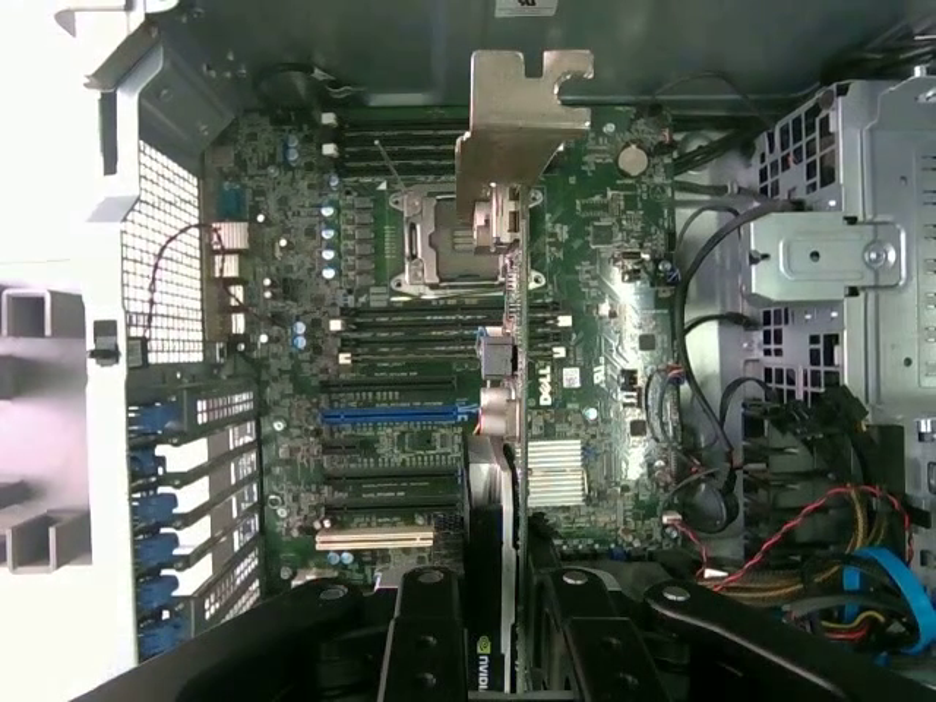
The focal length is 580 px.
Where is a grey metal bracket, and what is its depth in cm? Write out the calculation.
Location: (808, 255)
Endpoints: (751, 259), (904, 253)
Size in pixels = √((904 - 751)² + (259 - 253)²) = 153 px
Real size ≈ 8.8 cm
Depth = focal length · real size / size in pixels = 580 · 8.8 / 153 = 33.4 cm
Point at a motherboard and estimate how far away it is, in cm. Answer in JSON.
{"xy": [369, 303], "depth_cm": 38.7}
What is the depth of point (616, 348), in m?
0.39
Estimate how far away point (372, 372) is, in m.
0.39
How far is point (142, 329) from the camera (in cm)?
26.4
